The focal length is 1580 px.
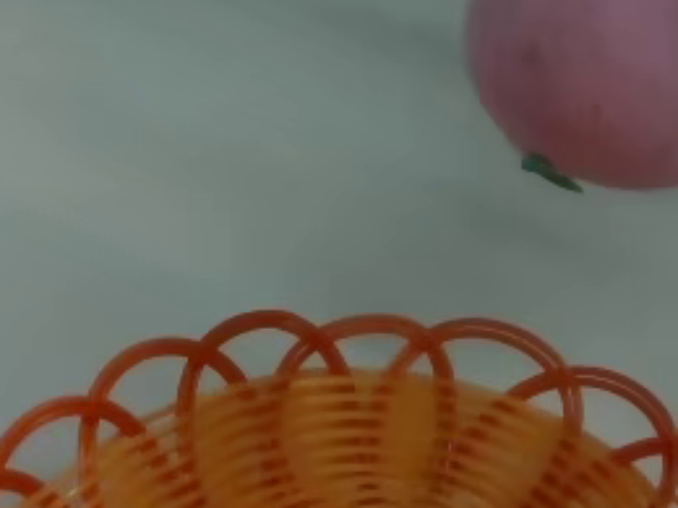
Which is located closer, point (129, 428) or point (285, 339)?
point (129, 428)

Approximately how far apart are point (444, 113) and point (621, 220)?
0.098 metres

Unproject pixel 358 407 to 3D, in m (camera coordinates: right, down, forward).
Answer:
(0.004, 0.033, 0.345)

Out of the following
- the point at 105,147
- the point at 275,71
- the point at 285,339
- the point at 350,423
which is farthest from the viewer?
the point at 275,71

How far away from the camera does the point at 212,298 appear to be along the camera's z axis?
0.439 meters

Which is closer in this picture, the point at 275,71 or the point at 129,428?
the point at 129,428

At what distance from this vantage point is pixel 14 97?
1.809 ft

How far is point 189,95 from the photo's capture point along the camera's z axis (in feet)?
1.921

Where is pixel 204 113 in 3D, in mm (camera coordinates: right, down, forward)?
(-48, -51, 571)

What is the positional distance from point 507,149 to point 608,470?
0.270 metres

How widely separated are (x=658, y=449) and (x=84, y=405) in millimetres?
119

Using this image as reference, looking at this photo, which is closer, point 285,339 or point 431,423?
point 431,423

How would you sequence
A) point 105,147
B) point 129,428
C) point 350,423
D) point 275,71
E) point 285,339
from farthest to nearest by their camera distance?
point 275,71
point 105,147
point 285,339
point 350,423
point 129,428

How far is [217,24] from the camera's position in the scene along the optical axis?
66.9 centimetres

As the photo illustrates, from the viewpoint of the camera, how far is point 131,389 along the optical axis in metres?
0.386

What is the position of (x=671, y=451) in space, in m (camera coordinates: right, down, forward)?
(0.066, 0.040, 0.330)

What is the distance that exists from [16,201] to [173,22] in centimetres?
20.8

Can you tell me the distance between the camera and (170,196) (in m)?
0.497

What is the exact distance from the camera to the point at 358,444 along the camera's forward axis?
1.126 ft

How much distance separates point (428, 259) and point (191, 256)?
7.5 centimetres

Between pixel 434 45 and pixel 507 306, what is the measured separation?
0.250 meters

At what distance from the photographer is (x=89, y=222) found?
1.537ft

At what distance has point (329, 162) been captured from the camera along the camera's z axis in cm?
54.7
